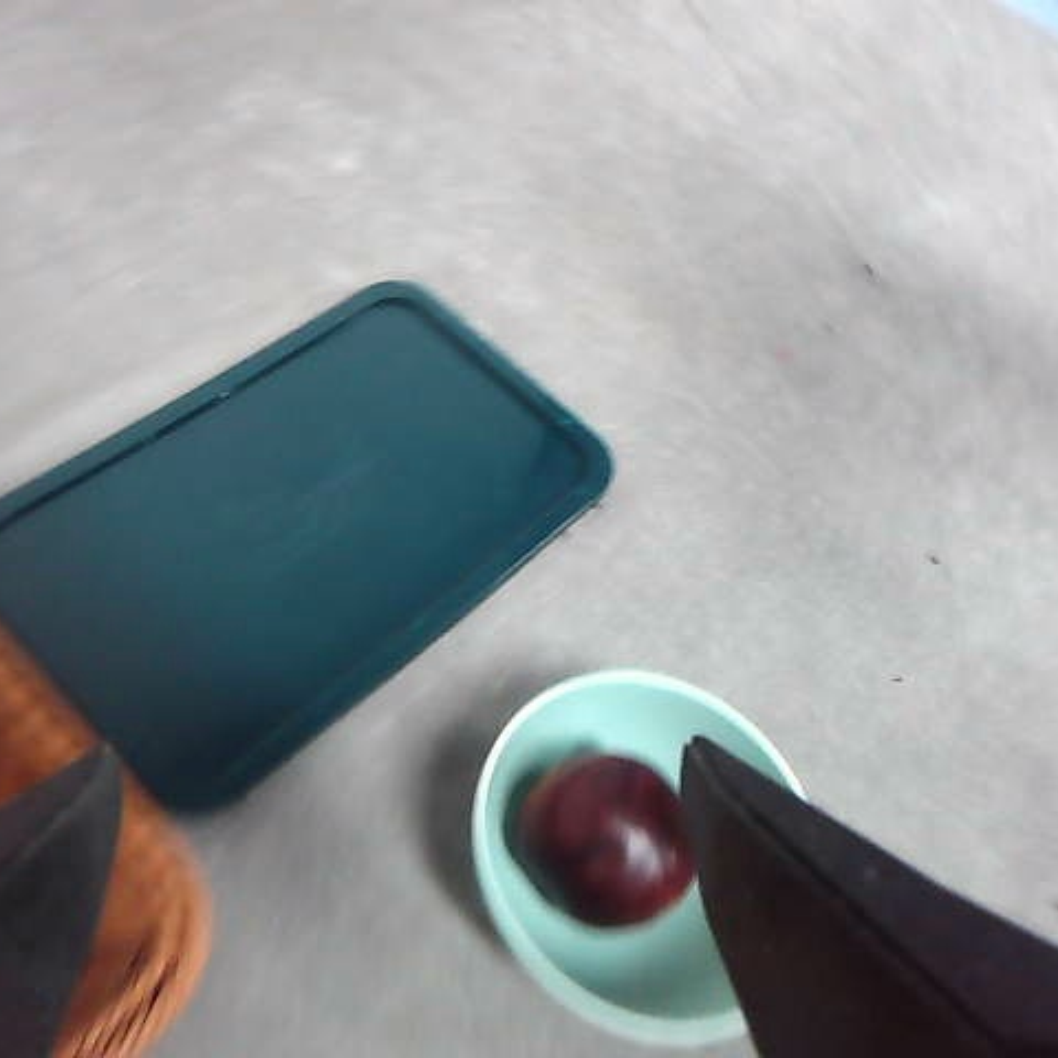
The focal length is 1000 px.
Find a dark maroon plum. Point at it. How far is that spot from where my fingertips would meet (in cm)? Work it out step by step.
Where the fingertips would meet: at (412, 770), depth ≈ 12.3 cm
Dark maroon plum: at (600, 838), depth ≈ 33.3 cm
Ahead = object depth - fingertip depth = 33.3 - 12.3 = 21.0 cm
Right of the fingertips ≈ 6.4 cm
Down from the fingertips ≈ 7.3 cm
Straight-line distance = √(ahead² + right² + down²) = √(21.0² + 6.4² + 7.3²) = 23.1 cm
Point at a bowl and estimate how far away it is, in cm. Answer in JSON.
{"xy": [649, 981], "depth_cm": 34.9}
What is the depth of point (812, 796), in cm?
41.0
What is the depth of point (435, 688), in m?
0.41
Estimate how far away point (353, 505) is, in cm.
44.9
